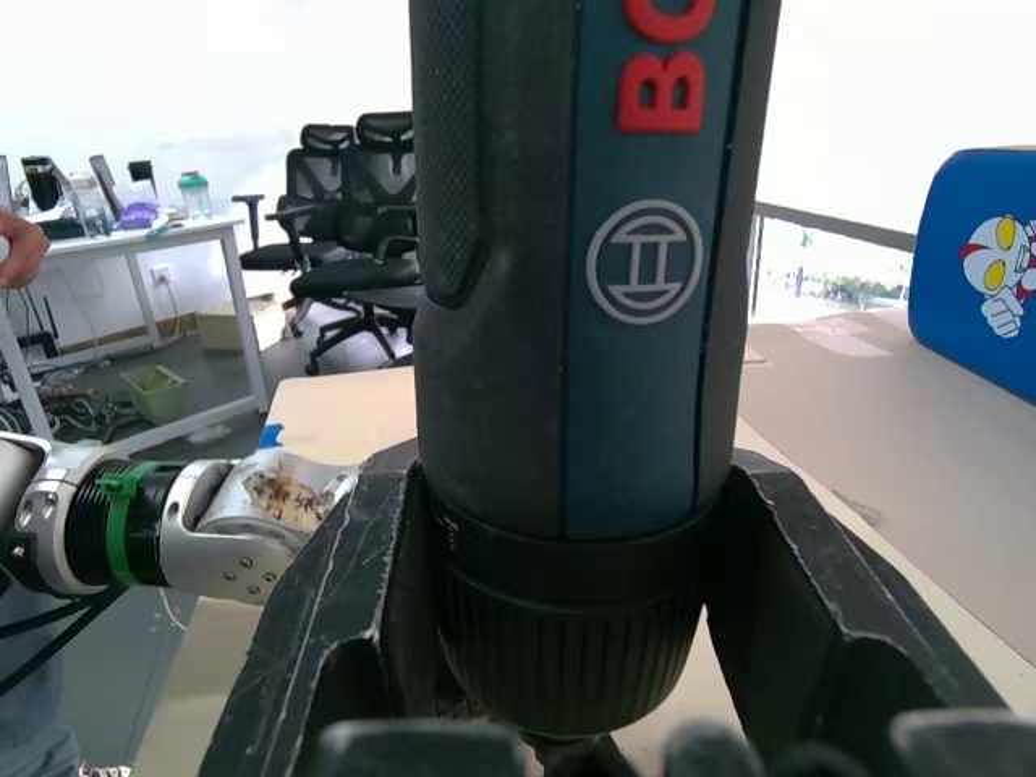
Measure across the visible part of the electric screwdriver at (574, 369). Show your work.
Physical span ≈ 3.5 cm
Edges: (416, 369), (738, 369)
Span in the image = 738 - 416 = 322 px
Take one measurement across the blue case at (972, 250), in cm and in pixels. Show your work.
Physical span ≈ 19.3 cm
Edges: (972, 151), (972, 369)
Span in the image = 369 - 151 = 218 px
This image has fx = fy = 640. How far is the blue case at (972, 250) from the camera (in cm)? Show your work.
Depth = focal length * physical span / span in the image = 640 * 19.3 / 218 = 56.7 cm
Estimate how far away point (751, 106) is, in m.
0.060
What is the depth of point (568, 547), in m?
0.067
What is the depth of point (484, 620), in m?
0.076
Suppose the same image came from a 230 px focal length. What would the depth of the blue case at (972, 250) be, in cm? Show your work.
Depth = focal length * physical span / span in the image = 230 * 19.3 / 218 = 20.4 cm
